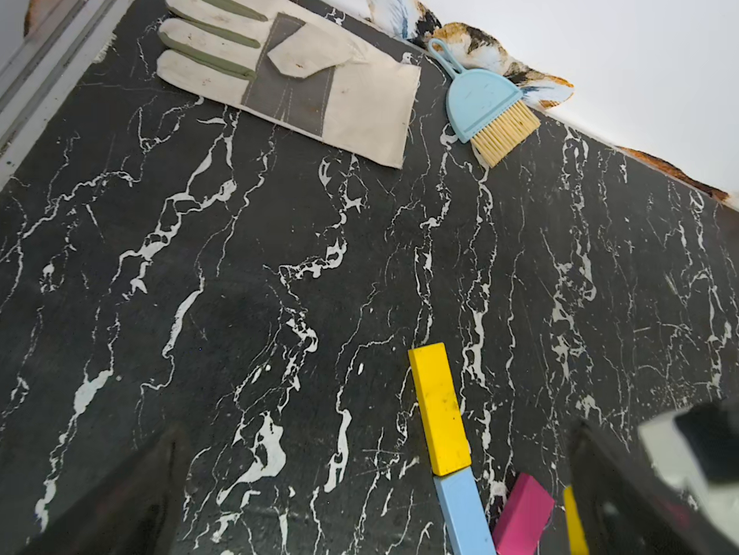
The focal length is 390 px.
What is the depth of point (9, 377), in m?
0.25
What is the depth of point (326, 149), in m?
0.38
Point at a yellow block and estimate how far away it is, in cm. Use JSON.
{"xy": [449, 451], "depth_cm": 30.7}
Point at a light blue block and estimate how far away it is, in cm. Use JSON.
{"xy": [461, 507], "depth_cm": 29.6}
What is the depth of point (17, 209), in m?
0.28
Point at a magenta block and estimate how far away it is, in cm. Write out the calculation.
Pixel: (527, 511)
Edge pixels: (500, 515), (542, 533)
Size in the image = sqrt((542 - 500)^2 + (533 - 515)^2) = 46 px
True size: about 3.5 cm
Distance = focal length * true size / size in the image = 390 * 3.5 / 46 = 29.7 cm
